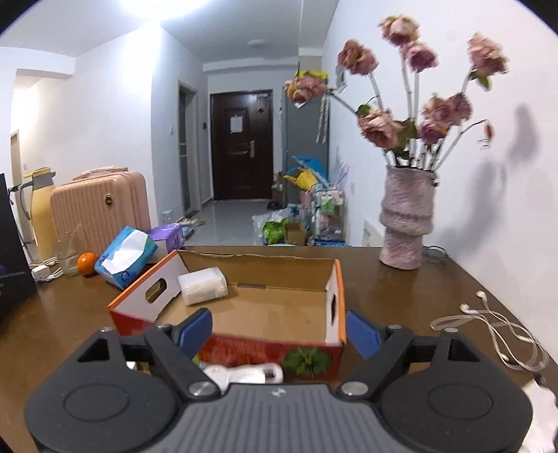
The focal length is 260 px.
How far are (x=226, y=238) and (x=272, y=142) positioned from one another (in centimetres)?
238.6

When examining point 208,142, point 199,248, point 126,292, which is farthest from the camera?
point 208,142

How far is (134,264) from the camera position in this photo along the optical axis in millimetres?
485

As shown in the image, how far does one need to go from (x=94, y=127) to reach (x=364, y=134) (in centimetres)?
329.3

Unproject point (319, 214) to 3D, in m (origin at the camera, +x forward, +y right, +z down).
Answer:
(2.129, 0.324, -0.309)

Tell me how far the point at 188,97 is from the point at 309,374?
437.8cm

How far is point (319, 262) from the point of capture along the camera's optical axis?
0.484 metres

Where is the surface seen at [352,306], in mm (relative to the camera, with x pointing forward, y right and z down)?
(448, 130, 99)

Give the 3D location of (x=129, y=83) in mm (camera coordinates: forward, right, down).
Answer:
(2113, -1706, -1908)

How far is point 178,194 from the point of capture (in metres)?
3.388

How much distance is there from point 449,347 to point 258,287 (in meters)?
0.452

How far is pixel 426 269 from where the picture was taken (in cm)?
57.3

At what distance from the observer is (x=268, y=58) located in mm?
3588

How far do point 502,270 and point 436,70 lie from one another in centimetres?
64.3

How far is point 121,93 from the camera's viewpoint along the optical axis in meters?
2.150

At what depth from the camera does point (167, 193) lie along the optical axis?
3029 millimetres

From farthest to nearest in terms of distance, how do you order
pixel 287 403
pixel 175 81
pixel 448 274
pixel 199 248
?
pixel 175 81 → pixel 199 248 → pixel 448 274 → pixel 287 403

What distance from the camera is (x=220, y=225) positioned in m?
3.504

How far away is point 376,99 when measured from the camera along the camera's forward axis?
1.202 m

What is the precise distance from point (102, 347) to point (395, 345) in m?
0.099

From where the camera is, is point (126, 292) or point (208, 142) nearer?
point (126, 292)

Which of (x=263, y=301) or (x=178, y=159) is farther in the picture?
(x=178, y=159)

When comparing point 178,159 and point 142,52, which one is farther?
point 178,159
